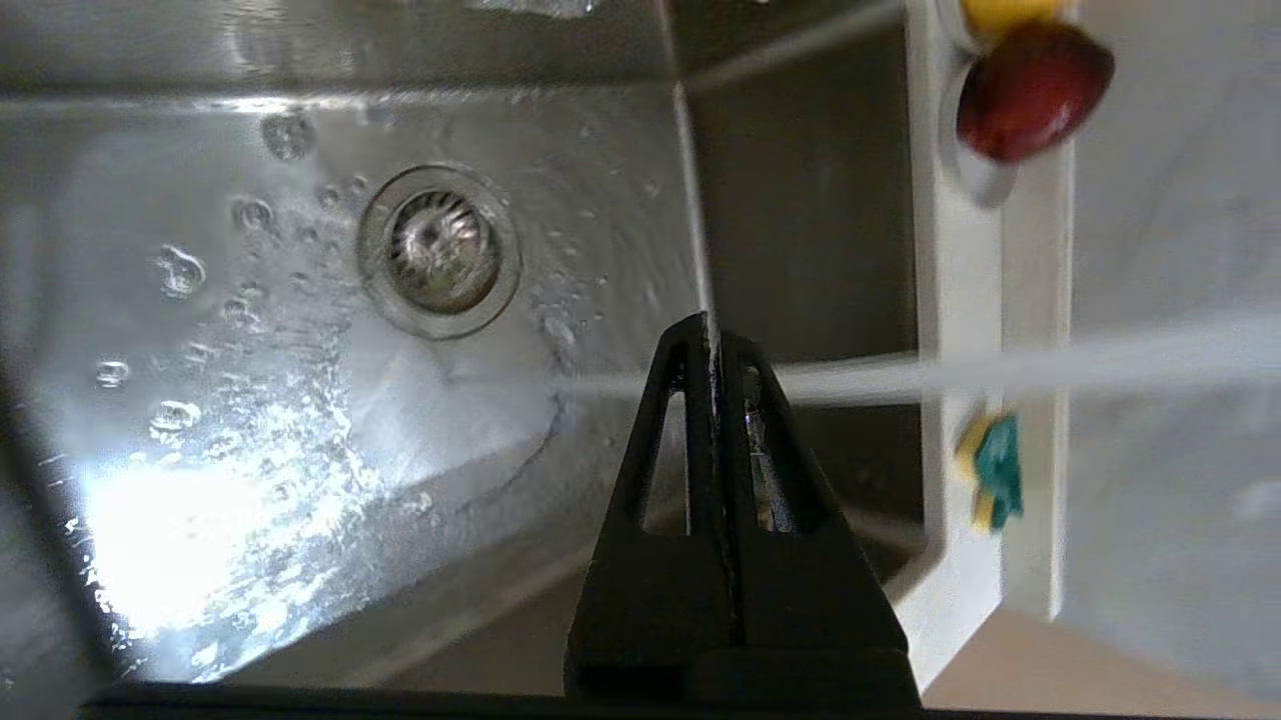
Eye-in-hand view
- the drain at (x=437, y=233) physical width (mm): 116
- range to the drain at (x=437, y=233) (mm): 462
